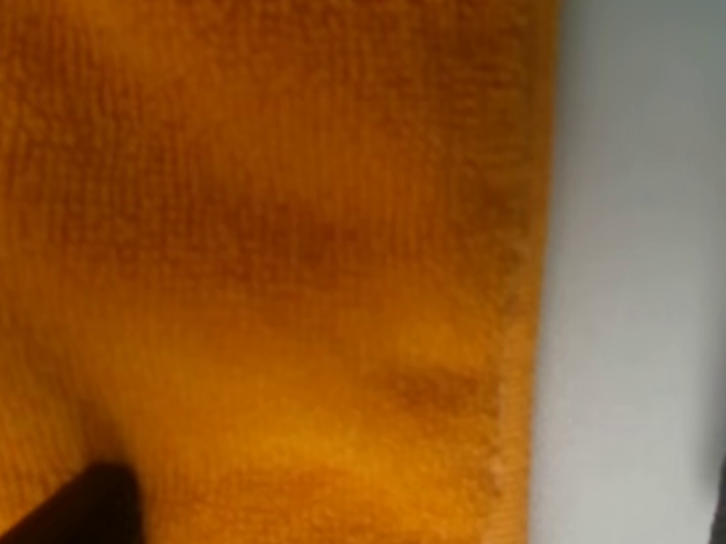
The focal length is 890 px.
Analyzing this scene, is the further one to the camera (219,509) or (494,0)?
(219,509)

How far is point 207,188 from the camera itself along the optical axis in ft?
0.363

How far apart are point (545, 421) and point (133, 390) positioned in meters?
0.056

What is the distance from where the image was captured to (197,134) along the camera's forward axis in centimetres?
10.9

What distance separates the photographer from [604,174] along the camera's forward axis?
11.3 centimetres

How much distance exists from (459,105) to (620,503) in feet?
0.203

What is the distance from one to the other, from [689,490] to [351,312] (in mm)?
56

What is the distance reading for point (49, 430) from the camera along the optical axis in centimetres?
11.8

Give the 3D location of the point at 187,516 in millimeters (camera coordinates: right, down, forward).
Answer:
(-24, 34, 125)

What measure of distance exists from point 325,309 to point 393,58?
0.106 feet

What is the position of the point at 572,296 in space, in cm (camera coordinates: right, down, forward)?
(2.8, 0.3, 11.8)

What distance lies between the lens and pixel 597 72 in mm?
109

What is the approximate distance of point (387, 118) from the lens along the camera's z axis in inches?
4.24

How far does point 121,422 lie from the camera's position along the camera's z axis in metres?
0.119

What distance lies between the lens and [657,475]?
12.6 cm

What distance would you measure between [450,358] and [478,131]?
1.15 inches

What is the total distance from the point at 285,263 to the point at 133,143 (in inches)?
0.93

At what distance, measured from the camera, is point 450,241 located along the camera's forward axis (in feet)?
0.366

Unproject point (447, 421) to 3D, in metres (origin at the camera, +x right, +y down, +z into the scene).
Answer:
(0.011, 0.020, 0.119)
